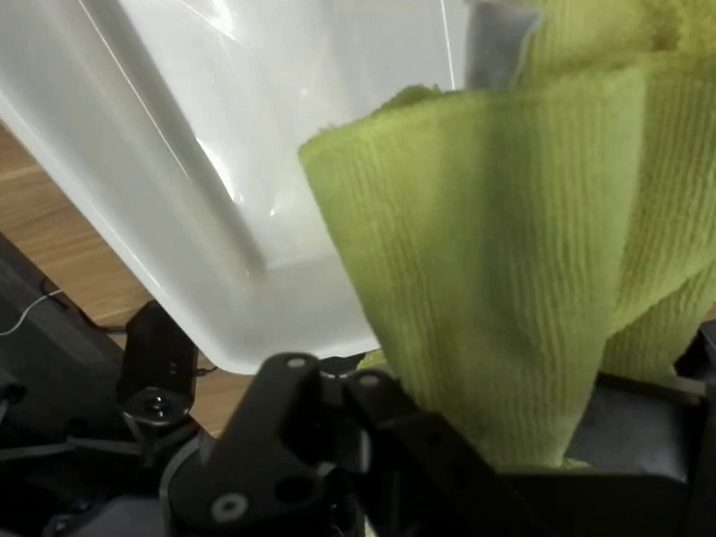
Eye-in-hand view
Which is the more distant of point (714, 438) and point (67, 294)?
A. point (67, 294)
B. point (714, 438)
A.
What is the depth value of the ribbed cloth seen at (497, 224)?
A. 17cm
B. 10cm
B.
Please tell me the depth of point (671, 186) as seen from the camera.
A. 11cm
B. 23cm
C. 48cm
A.
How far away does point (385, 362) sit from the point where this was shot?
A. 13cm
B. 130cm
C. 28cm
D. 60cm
A.
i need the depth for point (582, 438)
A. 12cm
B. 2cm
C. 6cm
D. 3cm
A.
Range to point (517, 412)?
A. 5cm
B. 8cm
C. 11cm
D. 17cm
C.
